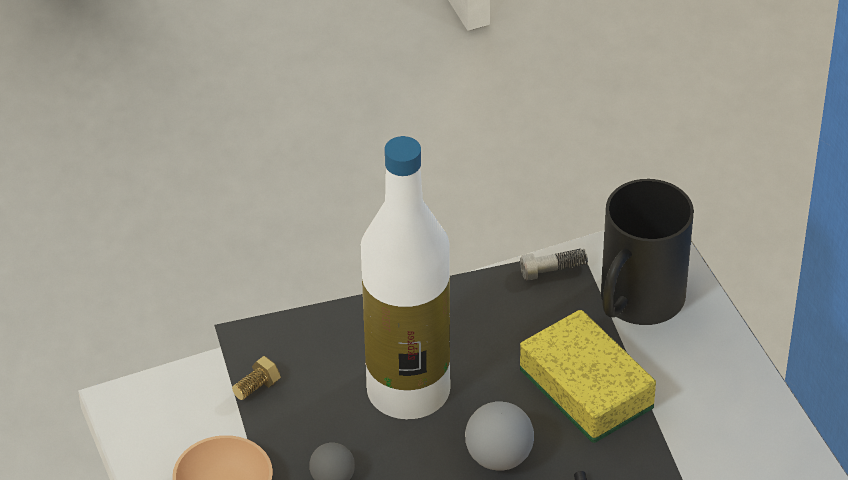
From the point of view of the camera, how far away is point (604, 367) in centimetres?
223.9

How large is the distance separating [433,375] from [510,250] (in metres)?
1.300

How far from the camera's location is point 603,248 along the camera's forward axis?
2308 millimetres

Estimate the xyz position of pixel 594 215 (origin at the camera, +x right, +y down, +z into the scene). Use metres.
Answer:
(0.242, -0.035, 3.554)

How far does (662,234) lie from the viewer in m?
2.341

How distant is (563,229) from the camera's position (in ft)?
11.599

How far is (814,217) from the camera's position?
2.525 m

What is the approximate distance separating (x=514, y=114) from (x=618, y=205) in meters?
1.406

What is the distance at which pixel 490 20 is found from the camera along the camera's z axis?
384.6 cm

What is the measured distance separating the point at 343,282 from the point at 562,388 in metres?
1.266

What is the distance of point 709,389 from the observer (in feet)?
7.446

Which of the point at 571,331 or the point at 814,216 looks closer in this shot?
the point at 571,331

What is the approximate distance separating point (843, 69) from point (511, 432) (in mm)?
499

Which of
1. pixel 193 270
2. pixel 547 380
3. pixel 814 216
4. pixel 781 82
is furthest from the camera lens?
pixel 781 82

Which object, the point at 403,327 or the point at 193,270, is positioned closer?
the point at 403,327

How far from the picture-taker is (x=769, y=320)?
3.412 metres

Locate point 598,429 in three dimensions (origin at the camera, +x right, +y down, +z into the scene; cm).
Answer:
(15.4, 16.8, 221.5)
